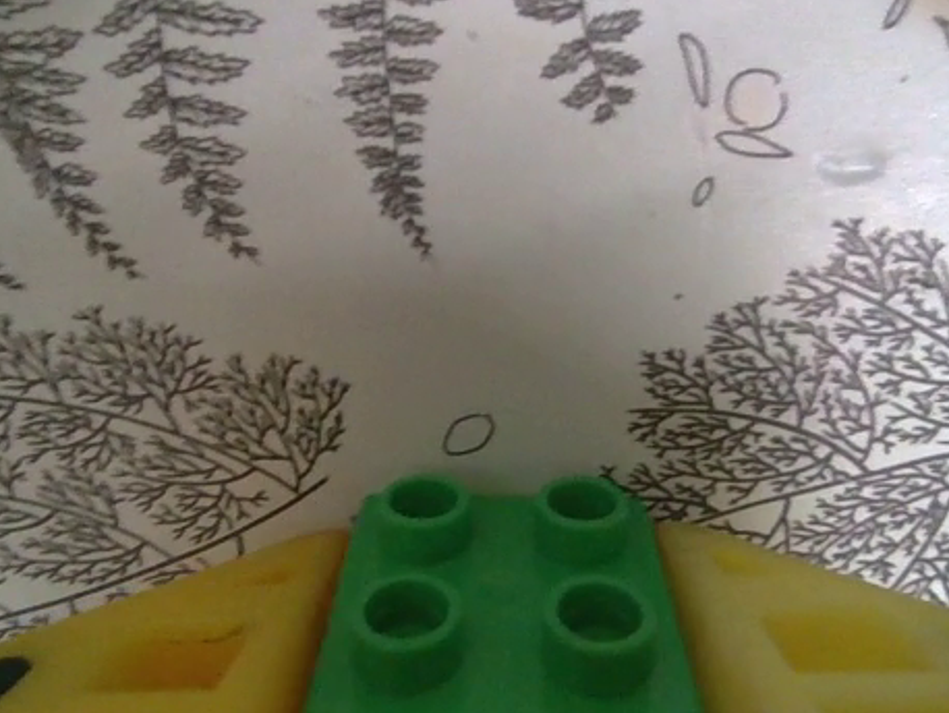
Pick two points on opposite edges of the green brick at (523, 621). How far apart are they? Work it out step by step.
Physical size: about 3.3 cm
Opposite edges: (328, 621), (678, 621)
Size in the image = 678 - 328 = 350 px
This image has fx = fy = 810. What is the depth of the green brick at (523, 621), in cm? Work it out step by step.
Depth = focal length * physical size / size in the image = 810 * 3.3 / 350 = 7.6 cm
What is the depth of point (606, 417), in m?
0.087
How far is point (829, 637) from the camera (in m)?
0.071
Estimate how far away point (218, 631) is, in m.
0.071
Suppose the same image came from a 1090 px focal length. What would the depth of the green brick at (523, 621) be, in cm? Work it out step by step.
Depth = focal length * physical size / size in the image = 1090 * 3.3 / 350 = 10.3 cm
